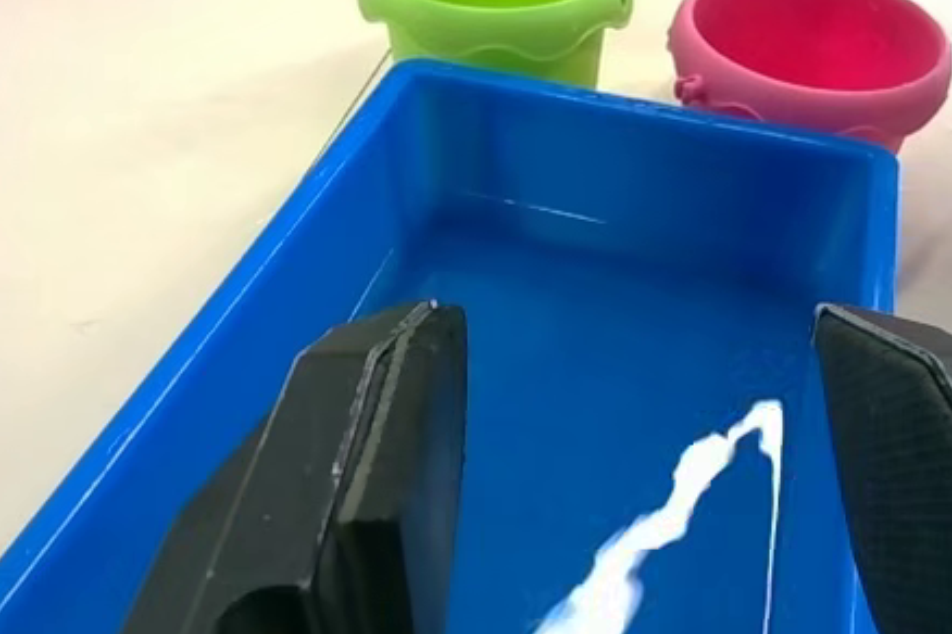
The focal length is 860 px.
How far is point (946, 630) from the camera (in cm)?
6.9
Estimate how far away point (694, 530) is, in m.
0.259
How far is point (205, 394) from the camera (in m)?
0.228
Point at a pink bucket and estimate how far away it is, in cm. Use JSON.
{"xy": [809, 48], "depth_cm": 39.9}
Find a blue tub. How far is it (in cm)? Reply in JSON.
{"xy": [640, 255], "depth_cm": 33.8}
